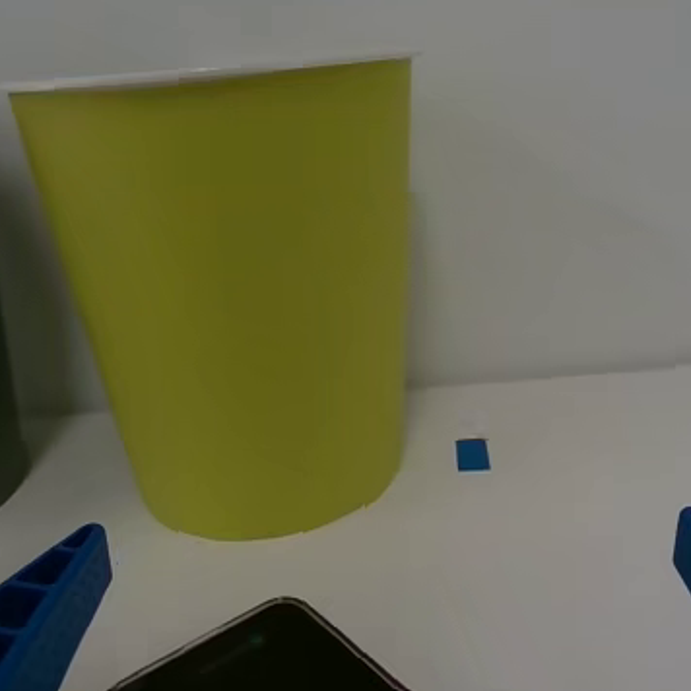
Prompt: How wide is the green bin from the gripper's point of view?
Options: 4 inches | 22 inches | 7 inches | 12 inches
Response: 7 inches

